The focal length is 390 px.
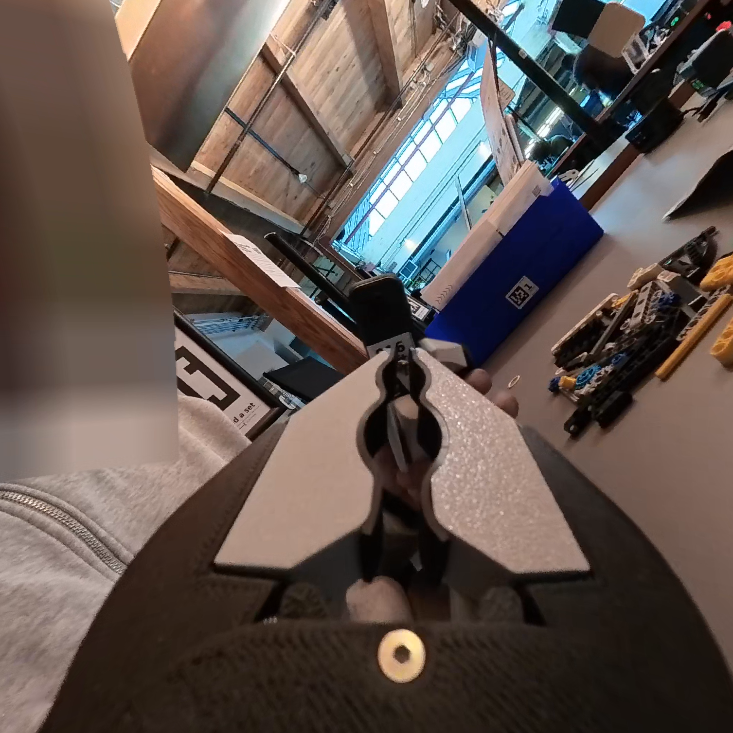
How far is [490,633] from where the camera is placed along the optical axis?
0.160 feet

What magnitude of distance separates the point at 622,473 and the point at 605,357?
110 mm

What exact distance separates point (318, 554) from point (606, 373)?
0.757 feet

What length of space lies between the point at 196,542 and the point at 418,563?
0.994 feet

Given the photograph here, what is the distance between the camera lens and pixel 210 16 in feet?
7.35

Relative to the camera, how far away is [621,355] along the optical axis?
0.23 m

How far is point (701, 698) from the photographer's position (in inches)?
1.71

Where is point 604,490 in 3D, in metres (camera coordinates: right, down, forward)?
(0.112, 0.058, 0.170)

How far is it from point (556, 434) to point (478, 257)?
371 millimetres

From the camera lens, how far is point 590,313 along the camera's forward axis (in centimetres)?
32.8

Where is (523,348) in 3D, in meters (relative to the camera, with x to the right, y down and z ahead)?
(0.194, -0.021, 0.464)

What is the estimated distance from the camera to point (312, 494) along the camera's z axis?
0.252ft

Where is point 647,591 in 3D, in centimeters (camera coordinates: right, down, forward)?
(4.4, 3.5, 5.5)

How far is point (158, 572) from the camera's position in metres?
0.07

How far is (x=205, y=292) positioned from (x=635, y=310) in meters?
5.20

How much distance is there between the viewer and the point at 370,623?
0.05m

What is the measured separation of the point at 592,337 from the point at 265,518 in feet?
0.97

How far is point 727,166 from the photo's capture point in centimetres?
30.8
